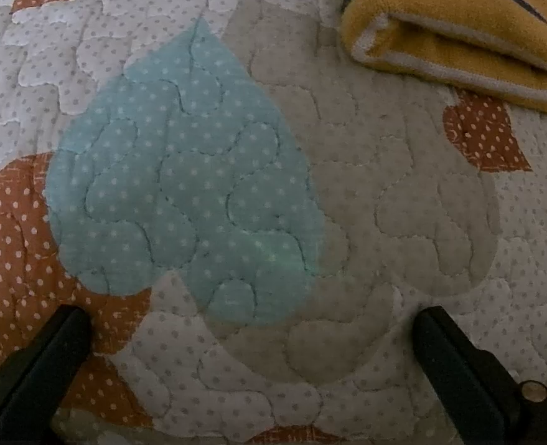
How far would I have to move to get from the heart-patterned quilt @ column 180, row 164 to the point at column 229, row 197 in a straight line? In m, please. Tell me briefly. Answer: Somewhere around 0.018m.
